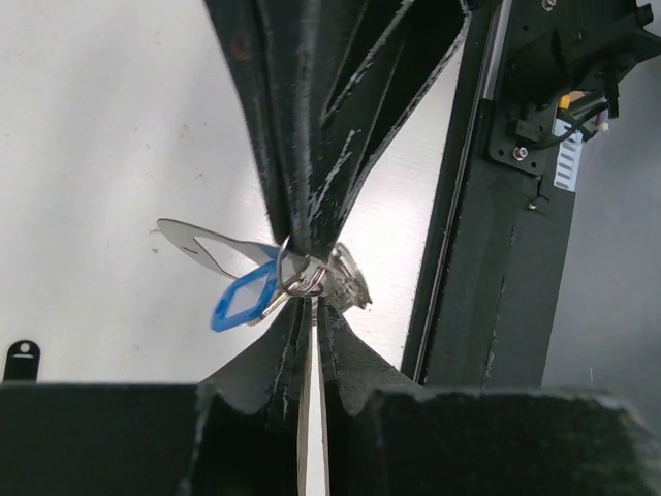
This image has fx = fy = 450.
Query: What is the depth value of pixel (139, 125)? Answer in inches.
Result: Close to 14.4 inches.
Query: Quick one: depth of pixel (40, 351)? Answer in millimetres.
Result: Close to 333 millimetres.
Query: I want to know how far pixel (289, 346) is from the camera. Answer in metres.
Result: Its depth is about 0.098 metres.
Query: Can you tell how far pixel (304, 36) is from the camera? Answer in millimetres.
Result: Depth: 95 millimetres.
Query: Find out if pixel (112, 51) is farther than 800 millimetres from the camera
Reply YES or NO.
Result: NO.
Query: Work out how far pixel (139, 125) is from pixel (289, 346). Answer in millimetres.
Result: 328 millimetres
